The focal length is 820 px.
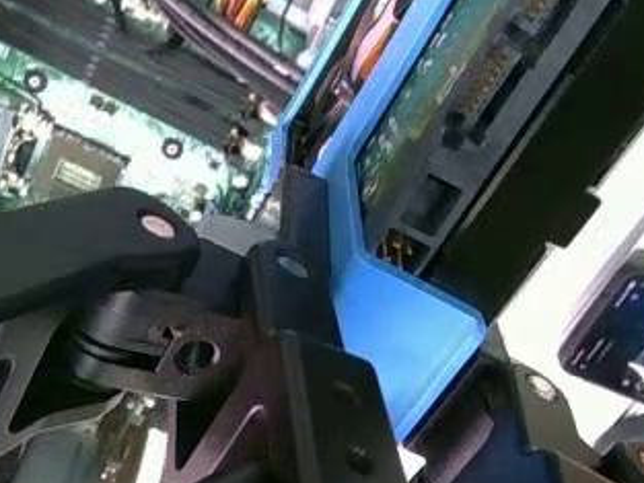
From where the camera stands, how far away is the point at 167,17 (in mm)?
345

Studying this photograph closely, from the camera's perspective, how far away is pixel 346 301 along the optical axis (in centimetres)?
12.5

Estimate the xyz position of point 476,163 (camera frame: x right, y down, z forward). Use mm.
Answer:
(24, -12, 127)

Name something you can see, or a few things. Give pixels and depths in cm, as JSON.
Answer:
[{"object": "green circuit board", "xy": [519, 11], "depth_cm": 12.2}]

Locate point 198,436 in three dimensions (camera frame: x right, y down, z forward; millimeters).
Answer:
(-16, 26, 107)

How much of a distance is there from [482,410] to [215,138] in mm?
315

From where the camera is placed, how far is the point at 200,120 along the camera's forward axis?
1.364ft

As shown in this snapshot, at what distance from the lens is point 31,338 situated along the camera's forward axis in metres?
0.093

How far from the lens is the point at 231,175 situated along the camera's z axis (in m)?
0.432

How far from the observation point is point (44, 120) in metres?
0.417

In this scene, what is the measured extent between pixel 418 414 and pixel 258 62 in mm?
237

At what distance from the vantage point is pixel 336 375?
0.092m

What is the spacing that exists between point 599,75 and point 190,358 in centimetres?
7.0

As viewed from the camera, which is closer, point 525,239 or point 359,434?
point 359,434

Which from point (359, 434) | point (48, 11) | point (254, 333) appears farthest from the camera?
point (48, 11)

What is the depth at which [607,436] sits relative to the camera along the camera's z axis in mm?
529

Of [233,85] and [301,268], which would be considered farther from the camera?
[233,85]

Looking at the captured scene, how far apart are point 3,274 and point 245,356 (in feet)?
0.101
